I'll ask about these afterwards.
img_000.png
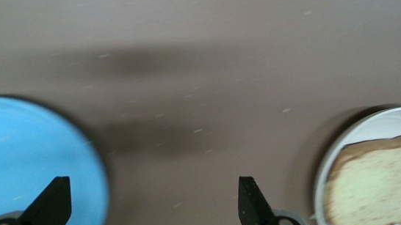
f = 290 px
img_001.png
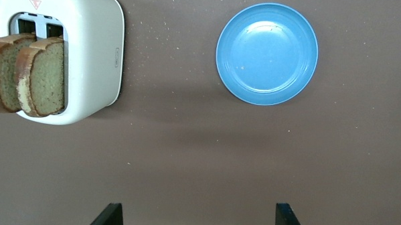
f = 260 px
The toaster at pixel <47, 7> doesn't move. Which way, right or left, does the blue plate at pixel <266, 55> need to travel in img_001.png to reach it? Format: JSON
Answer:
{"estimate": "left"}
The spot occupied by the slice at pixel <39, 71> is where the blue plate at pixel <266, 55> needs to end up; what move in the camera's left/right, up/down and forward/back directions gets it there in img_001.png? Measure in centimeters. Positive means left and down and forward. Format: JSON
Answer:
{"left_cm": 33.5, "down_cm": 5.8, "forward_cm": -18.4}
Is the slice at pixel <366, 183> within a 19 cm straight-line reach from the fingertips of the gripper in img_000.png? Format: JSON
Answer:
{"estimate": false}
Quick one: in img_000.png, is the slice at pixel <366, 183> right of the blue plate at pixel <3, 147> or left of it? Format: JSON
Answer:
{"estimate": "right"}
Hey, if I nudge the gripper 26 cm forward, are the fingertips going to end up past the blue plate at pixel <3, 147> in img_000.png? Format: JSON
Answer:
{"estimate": true}
